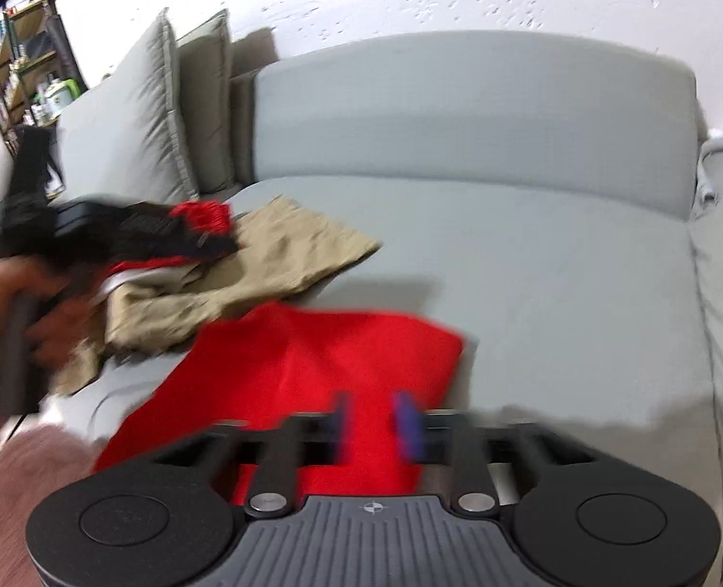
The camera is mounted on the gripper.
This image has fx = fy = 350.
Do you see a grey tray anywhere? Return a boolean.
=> False
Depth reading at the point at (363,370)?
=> 24.8 centimetres.
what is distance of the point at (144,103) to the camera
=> 56.9 centimetres.
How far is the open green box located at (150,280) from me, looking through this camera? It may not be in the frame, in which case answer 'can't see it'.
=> can't see it
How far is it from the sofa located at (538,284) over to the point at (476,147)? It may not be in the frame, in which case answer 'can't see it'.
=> 29.4 centimetres.
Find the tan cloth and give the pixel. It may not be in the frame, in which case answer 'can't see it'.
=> (274,260)
